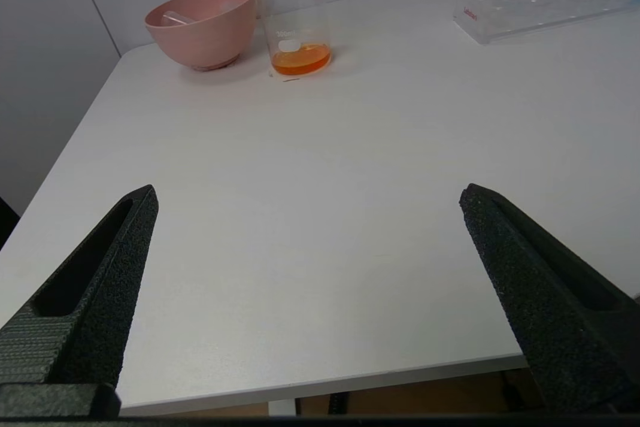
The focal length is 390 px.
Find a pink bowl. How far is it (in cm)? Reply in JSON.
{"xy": [206, 42], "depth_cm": 47.0}
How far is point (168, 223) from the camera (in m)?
0.324
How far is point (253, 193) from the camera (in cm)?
32.8
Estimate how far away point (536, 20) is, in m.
0.418
